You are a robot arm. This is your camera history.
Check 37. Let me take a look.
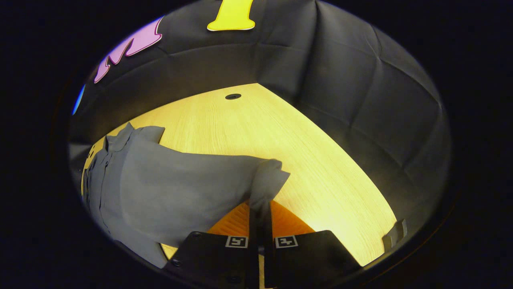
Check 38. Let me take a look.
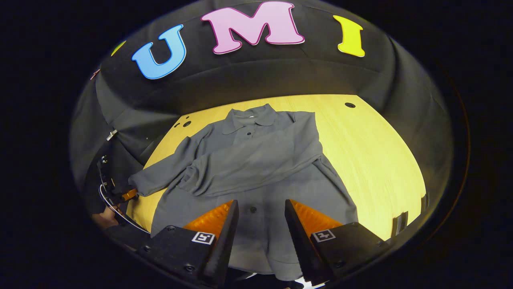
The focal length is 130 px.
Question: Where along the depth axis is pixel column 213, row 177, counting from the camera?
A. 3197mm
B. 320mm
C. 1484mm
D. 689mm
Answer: B. 320mm

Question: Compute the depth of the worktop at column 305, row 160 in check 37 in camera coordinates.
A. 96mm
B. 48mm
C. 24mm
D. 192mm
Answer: D. 192mm

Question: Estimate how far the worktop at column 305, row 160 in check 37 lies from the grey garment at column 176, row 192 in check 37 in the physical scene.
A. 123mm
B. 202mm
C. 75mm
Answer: B. 202mm

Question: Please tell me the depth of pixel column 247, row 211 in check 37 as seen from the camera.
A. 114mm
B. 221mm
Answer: A. 114mm

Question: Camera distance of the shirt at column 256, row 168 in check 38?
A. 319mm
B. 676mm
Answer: A. 319mm

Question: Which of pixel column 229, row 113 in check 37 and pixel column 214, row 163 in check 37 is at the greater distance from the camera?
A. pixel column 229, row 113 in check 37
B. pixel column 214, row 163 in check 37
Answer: A. pixel column 229, row 113 in check 37

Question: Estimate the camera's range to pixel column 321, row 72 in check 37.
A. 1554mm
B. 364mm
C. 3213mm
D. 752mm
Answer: B. 364mm

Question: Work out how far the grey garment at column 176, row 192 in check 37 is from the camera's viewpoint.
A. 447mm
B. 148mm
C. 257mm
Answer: B. 148mm

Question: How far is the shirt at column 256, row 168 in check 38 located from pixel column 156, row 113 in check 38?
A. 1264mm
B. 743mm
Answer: B. 743mm

